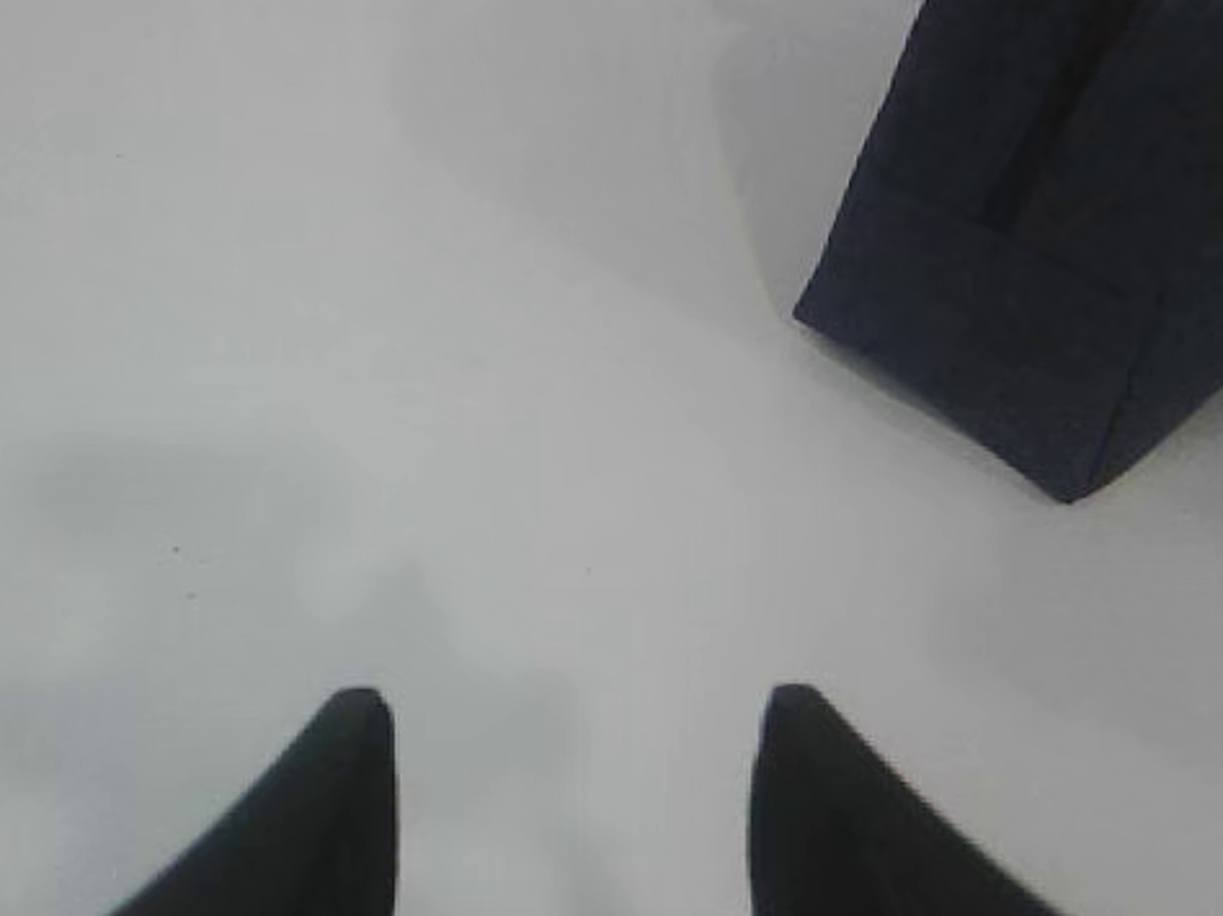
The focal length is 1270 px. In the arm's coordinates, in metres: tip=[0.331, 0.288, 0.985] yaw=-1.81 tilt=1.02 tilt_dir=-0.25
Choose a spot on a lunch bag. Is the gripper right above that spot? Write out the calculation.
Lunch bag: at (1092, 179)
Going straight down, the gripper lands: below the picture
Gap right in the picture: about 0.155 m
Gap up in the picture: about 0.238 m
Picture right, in the arm's axes = (cos(yaw), sin(yaw)) = (cos(-1.81), sin(-1.81)) = (-0.237, -0.972)
Picture up, in the arm's axes = (-sin(yaw), cos(yaw)) = (0.972, -0.237)
Move = gap right * picture right + gap up * picture up = 0.155 * (-0.237, -0.972) + 0.238 * (0.972, -0.237) = (0.195, -0.207) m
Goal = tip + move = (0.331, 0.288) + (0.195, -0.207) = (0.526, 0.081) m
Length of the move = sqrt(0.195^2 + (-0.207)^2) = 0.284 m
Lined up (within 0.02 m)? 0.284 >= 0.02, so no
